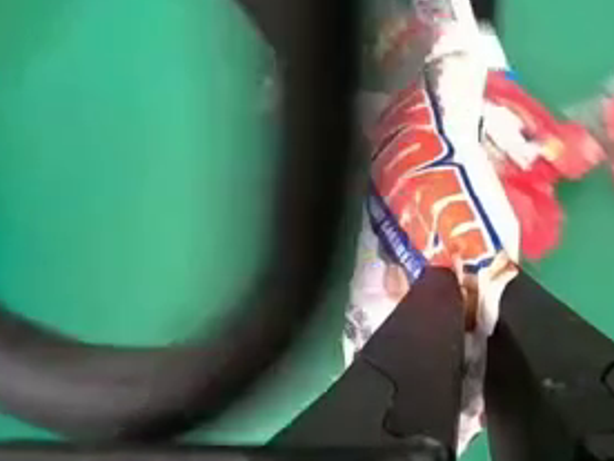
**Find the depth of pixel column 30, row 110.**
13.5 in or so.

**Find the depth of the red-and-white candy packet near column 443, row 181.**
4.4 in or so.

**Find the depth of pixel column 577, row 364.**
2.8 in or so.

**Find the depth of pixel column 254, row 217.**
11.7 in or so.

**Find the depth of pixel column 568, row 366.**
2.8 in or so.

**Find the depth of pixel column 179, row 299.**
11.6 in or so.

